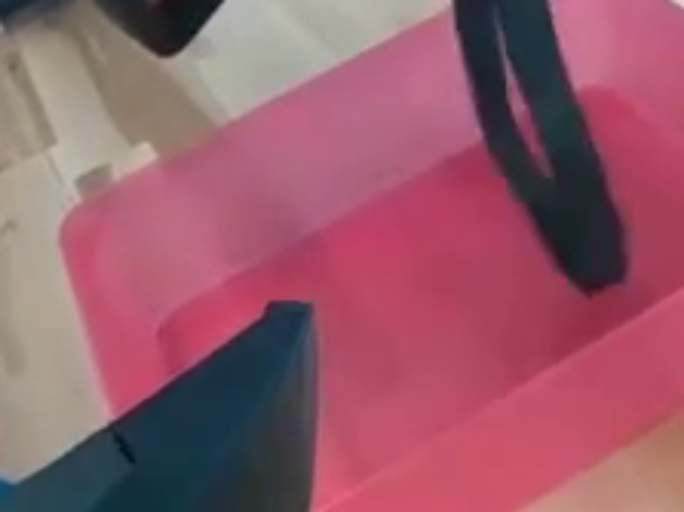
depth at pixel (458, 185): 17.5 in
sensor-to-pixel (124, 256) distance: 16.5 in
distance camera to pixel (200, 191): 16.6 in
